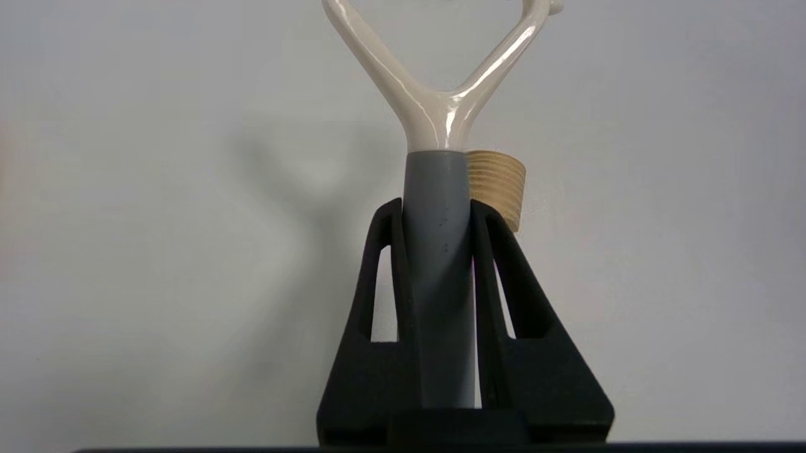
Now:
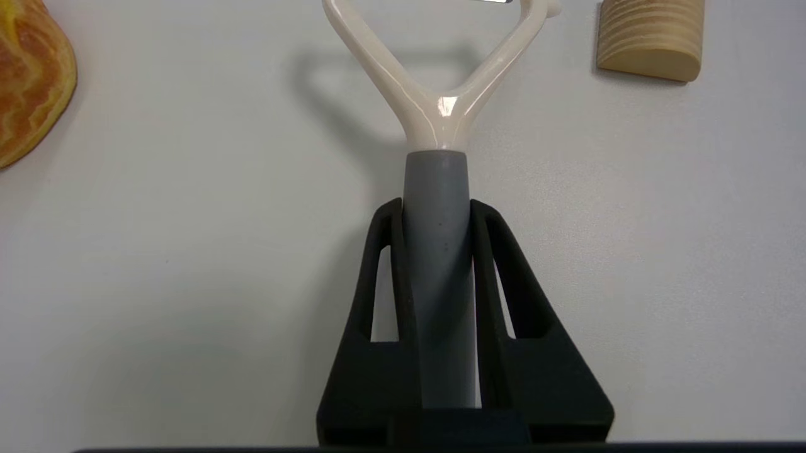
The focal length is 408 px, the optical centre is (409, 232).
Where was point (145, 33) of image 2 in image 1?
[58, 155]
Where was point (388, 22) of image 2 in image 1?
[279, 164]
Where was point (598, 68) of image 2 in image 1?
hidden
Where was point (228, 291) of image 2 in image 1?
[97, 398]
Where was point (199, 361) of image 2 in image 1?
out of view
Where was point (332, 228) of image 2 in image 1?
[205, 342]
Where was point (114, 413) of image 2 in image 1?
out of view
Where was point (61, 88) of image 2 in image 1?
out of view
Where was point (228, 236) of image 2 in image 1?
[106, 345]
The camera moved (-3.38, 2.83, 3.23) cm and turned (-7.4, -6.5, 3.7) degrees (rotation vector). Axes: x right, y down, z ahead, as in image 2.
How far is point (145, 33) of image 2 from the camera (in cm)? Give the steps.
Match in image 1: (58, 155)
Lens distortion: small
Without the rotation = (58, 155) rotated by (7.4, 6.5, -3.7) degrees = (118, 128)
Shift in y = 128 − 33 = 95 px
Pixels from centre = 128 − 232 = -104 px
Depth = (focal length × move down − pixels from centre × move ahead) / shift = (408 × 2.83 − (-104) × 3.23) / 95 = (1154.64 − (-335.92)) / 95 = 1490.56 / 95 = 15.7 cm
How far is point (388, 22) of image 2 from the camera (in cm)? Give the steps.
Match in image 1: (279, 164)
Lens distortion: small
Without the rotation = (279, 164) rotated by (7.4, 6.5, -3.7) degrees = (320, 118)
Shift in y = 118 − 22 = 96 px
Pixels from centre = 118 − 232 = -114 px
Depth = (focal length × move down − pixels from centre × move ahead) / shift = (408 × 2.83 − (-114) × 3.23) / 96 = (1154.64 − (-368.22)) / 96 = 1522.86 / 96 = 15.9 cm
